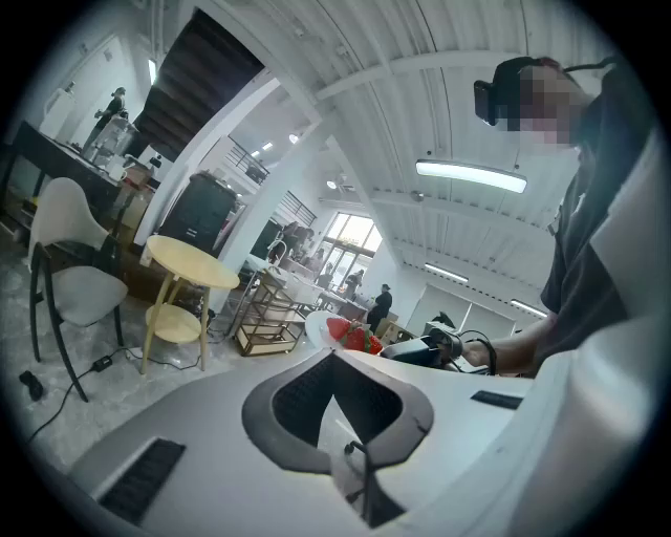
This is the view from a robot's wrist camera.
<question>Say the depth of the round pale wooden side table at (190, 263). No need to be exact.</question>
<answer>66 centimetres</answer>
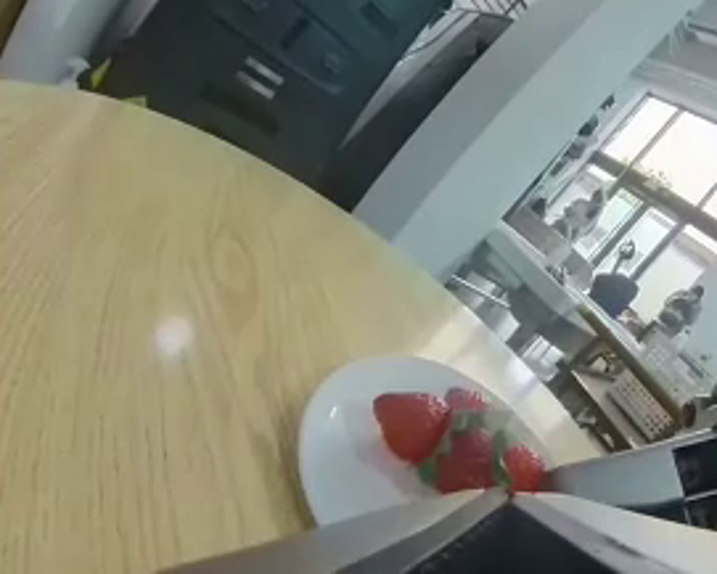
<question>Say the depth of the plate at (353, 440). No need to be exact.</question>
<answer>19 centimetres</answer>
